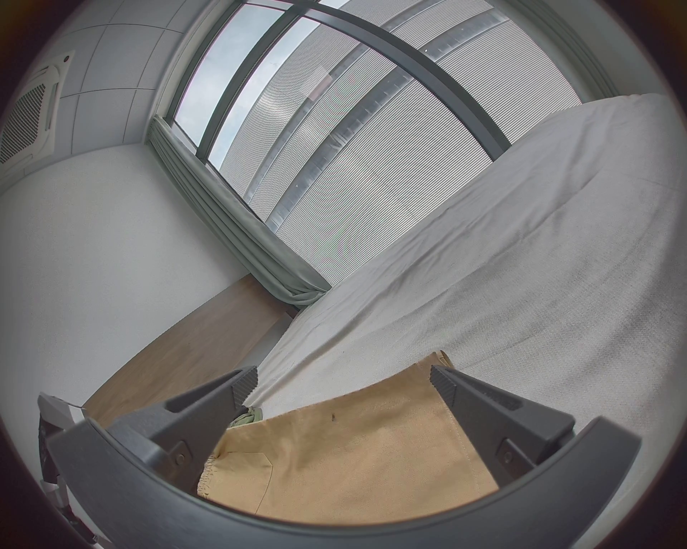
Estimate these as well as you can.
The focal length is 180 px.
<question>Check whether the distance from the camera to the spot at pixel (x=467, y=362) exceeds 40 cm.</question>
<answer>no</answer>
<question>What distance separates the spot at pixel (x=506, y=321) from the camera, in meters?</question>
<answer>0.148 m</answer>
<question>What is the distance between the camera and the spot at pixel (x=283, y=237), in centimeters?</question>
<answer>125.7 cm</answer>
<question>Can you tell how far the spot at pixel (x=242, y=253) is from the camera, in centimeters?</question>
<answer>117.7 cm</answer>
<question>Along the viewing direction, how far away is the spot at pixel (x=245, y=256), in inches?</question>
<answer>45.9 in</answer>
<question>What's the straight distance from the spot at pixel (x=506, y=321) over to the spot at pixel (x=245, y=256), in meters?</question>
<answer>1.327 m</answer>
